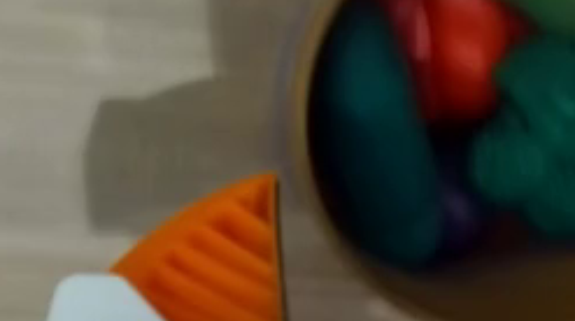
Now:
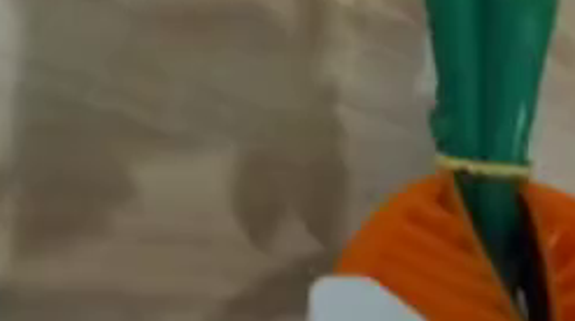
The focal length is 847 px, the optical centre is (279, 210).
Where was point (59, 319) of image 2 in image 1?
out of view
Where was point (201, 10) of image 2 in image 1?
out of view
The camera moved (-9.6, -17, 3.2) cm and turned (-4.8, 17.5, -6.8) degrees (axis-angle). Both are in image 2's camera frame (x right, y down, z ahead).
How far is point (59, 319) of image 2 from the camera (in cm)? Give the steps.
Match in image 1: out of view, so can't triangulate
Estimated depth ~ 21.2 cm
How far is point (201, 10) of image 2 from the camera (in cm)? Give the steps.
Match in image 1: out of view, so can't triangulate
Estimated depth ~ 20.4 cm
